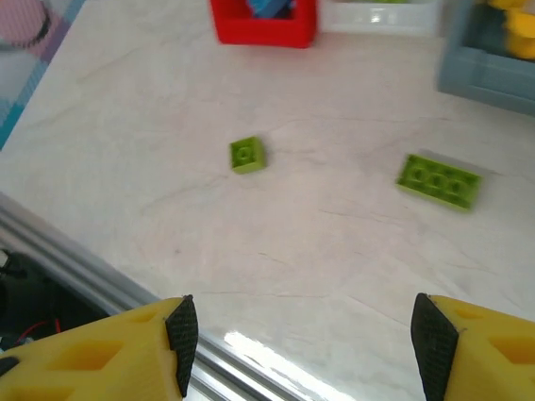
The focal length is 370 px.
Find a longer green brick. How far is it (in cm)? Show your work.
Location: (439, 181)
Opposite edges: (401, 168), (477, 194)
Size in pixels = √((477 − 401)² + (194 − 168)²) = 80 px
True size ≈ 6.5 cm
Distance from the camera = focal length × true size / size in pixels = 370 × 6.5 / 80 = 30.1 cm
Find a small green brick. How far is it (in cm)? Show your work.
Location: (247, 154)
Opposite edges: (230, 159), (266, 151)
Size in pixels = √((266 − 230)² + (159 − 151)²) = 37 px
True size ≈ 3.9 cm
Distance from the camera = focal length × true size / size in pixels = 370 × 3.9 / 37 = 39.0 cm
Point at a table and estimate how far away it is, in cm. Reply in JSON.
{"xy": [311, 250], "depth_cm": 35.7}
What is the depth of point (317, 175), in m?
0.377
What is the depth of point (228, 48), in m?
0.473
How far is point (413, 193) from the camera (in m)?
0.338
